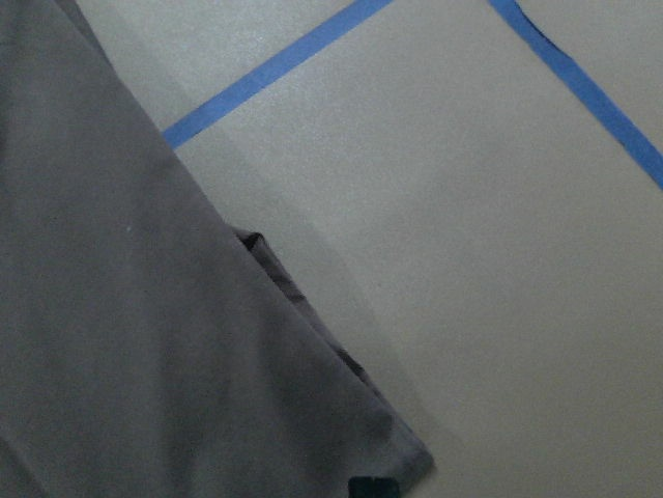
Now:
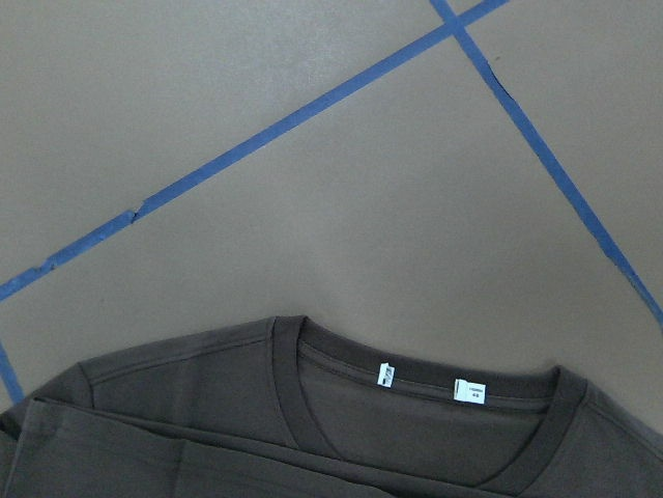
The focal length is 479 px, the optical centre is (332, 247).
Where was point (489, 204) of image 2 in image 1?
[546, 236]
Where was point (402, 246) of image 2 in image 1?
[399, 322]
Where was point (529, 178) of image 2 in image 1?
[610, 186]
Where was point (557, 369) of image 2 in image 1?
out of view
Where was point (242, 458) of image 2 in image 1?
out of view
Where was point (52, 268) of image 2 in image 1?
out of view
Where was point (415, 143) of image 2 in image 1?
[407, 142]
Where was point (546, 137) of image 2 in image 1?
[628, 114]
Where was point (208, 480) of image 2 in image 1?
out of view
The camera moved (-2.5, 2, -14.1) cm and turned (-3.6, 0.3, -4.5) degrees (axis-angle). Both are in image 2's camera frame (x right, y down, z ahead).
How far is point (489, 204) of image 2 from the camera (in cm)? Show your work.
In image 1: (546, 236)
Lens distortion: small
With the camera's turn undone = (546, 236) rotated by (3.6, -0.3, 4.5) degrees = (545, 223)
Disparity in x = 545 − 489 = 56 px
Pixels from centre = 545 − 332 = 213 px
Depth = (focal length × move right − pixels from centre × move ahead) ÷ disparity = (479 × (-2.5) − 213 × (-14.1)) ÷ 56 = (-1197.5 − (-3003.3)) ÷ 56 = 1805.8 ÷ 56 = 32.2 cm
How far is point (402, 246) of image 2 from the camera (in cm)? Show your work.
In image 1: (399, 322)
Lens distortion: small
With the camera's turn undone = (399, 322) rotated by (3.6, -0.3, 4.5) degrees = (391, 296)
Disparity in y = 296 − 246 = 50 px
Pixels from centre = 296 − 247 = 49 px
Depth = (focal length × move down − pixels from centre × move ahead) ÷ disparity = (479 × 2 − 49 × (-14.1)) ÷ 50 = (958 − (-690.9)) ÷ 50 = 1648.9 ÷ 50 = 33.0 cm
